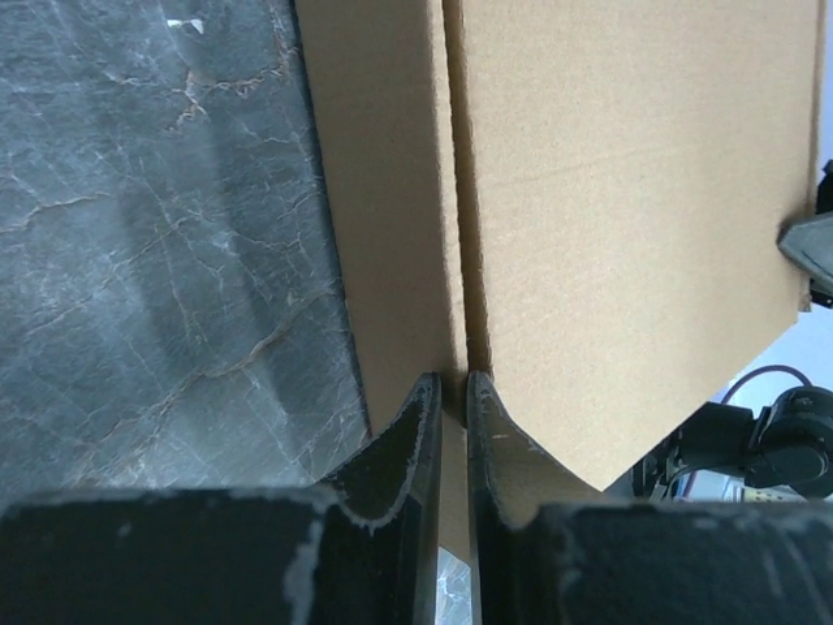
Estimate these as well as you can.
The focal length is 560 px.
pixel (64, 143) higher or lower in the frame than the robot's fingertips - higher
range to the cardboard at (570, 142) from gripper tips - 3.0 inches
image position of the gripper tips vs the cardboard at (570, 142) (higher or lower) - lower
